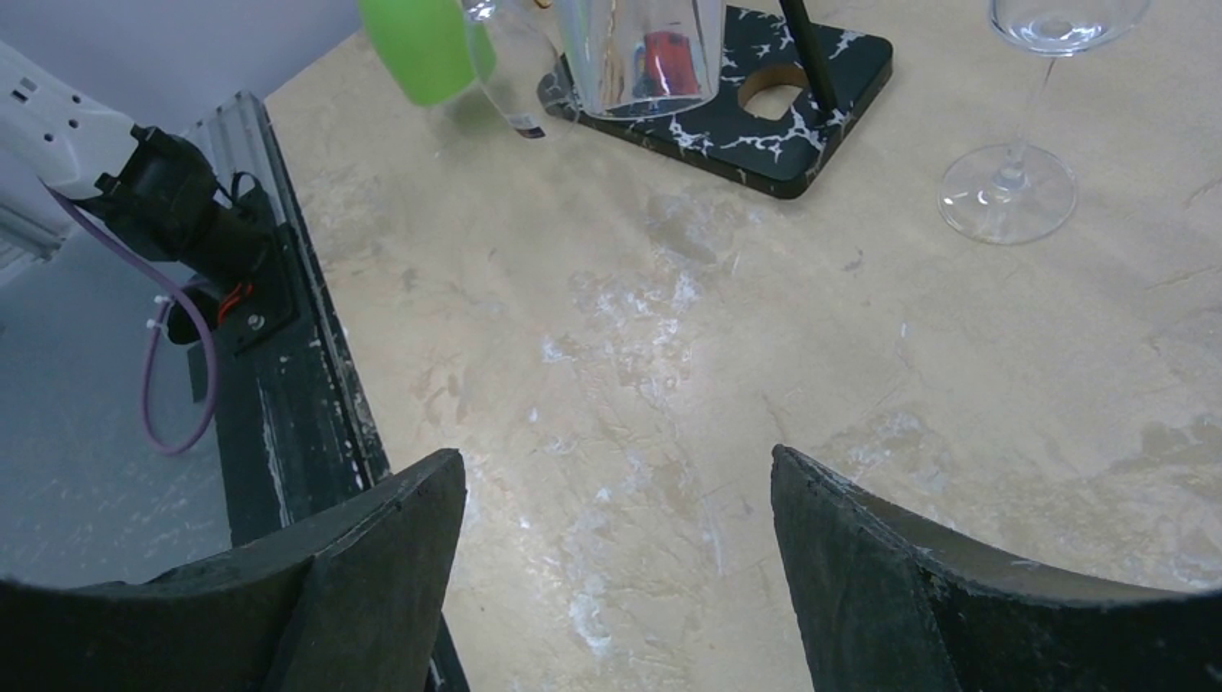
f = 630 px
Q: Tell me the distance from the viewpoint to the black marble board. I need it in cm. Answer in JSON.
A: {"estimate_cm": 42.1}
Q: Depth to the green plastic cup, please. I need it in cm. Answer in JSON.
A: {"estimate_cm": 47.6}
